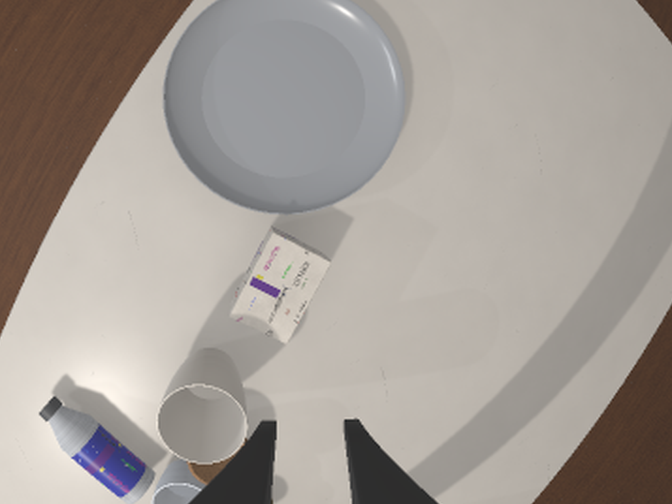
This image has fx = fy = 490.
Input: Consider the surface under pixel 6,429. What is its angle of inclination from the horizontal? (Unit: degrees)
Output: 0 degrees.
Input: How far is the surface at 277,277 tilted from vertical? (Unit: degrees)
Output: 90 degrees.
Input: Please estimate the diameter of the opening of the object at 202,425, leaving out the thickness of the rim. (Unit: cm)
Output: 8.1 cm.
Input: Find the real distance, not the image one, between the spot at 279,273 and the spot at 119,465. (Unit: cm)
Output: 28.9 cm.
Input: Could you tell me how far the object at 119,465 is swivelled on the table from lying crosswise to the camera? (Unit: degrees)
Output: 49 degrees.
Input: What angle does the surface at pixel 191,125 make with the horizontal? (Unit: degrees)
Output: 24 degrees.
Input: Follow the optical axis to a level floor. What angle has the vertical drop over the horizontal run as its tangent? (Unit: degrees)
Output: 76 degrees.
